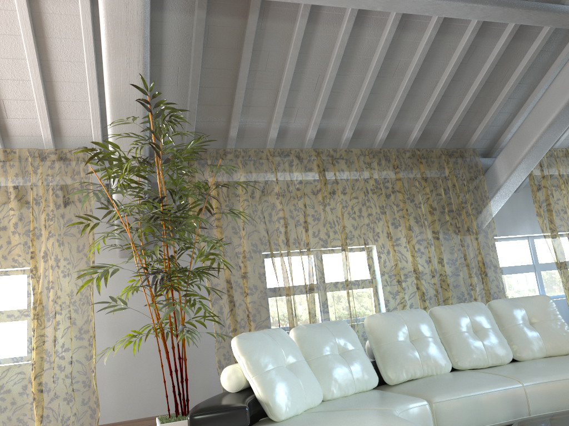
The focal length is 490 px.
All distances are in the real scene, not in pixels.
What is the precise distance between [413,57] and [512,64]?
1200 millimetres

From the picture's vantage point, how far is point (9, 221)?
11265 millimetres

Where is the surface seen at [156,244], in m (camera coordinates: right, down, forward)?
(-0.81, 0.20, 3.12)

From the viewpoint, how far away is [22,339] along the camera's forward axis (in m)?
10.7

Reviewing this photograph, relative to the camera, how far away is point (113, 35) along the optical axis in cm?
334

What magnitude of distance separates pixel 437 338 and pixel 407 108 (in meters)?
2.97

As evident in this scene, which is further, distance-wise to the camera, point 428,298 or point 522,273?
point 428,298

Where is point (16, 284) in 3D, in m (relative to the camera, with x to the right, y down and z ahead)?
(-5.98, 1.61, 11.00)

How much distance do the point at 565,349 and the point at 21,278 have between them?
10893mm

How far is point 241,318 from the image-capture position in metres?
10.5

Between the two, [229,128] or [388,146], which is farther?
[388,146]

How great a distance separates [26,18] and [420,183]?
29.0 feet

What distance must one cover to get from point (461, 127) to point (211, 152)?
649cm

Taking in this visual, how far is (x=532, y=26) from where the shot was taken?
484 centimetres

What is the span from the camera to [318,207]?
35.5ft

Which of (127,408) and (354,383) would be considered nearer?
(354,383)

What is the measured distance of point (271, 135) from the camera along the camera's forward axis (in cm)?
509

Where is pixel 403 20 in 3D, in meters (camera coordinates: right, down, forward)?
(1.08, -1.74, 4.45)

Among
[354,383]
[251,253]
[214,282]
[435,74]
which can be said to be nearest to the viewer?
[354,383]

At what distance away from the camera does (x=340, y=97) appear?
4988 millimetres

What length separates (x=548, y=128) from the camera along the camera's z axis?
522 centimetres

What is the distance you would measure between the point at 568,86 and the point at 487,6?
4.57 feet

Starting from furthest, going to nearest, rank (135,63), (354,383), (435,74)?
1. (435,74)
2. (135,63)
3. (354,383)
